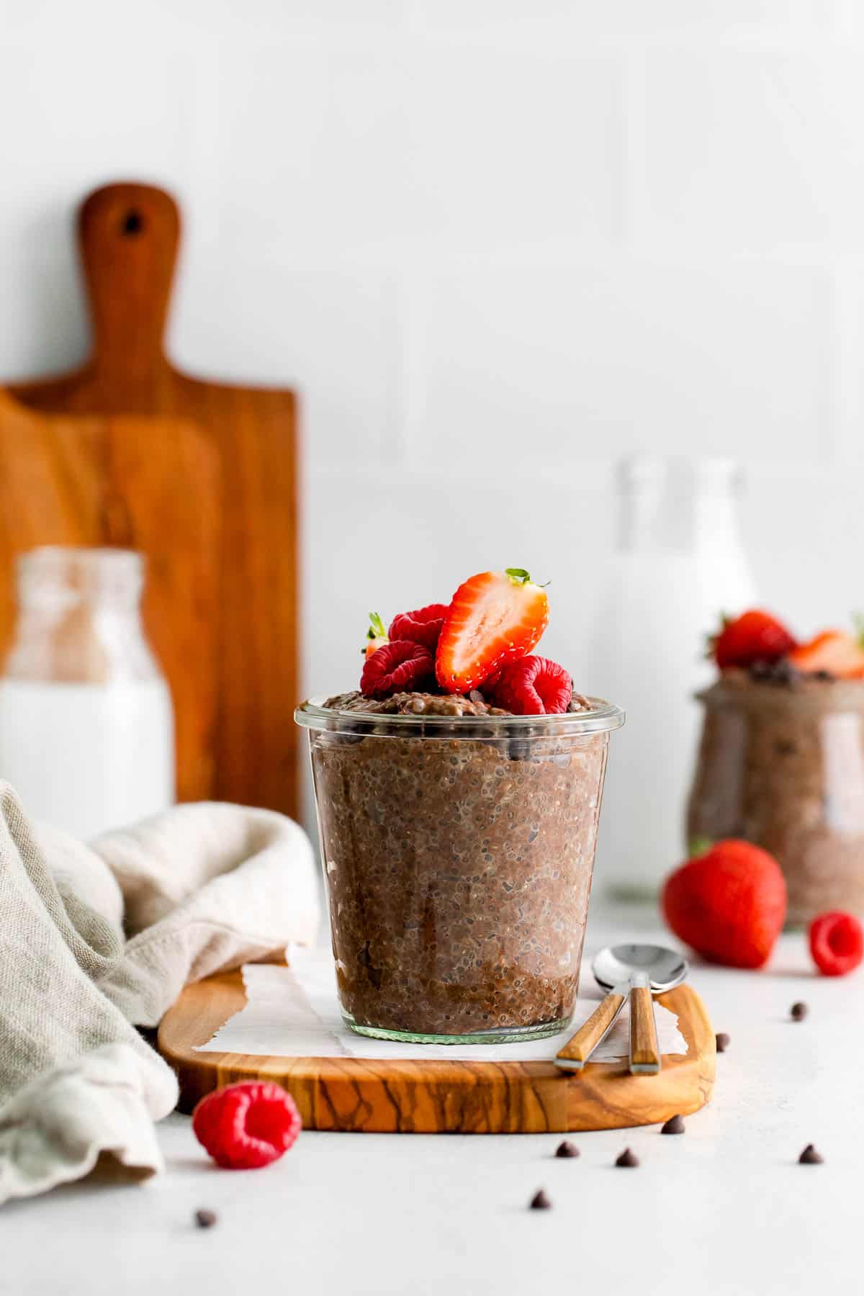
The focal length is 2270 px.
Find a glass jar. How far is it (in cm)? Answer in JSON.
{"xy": [459, 866], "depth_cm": 57.0}
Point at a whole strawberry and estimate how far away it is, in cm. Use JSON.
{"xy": [728, 903], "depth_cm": 72.2}
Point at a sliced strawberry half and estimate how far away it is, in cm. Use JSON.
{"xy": [489, 628], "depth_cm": 58.1}
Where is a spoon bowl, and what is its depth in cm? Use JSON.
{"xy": [643, 962], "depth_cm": 64.7}
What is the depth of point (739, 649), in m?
0.807
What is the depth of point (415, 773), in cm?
56.9
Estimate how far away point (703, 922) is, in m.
0.729
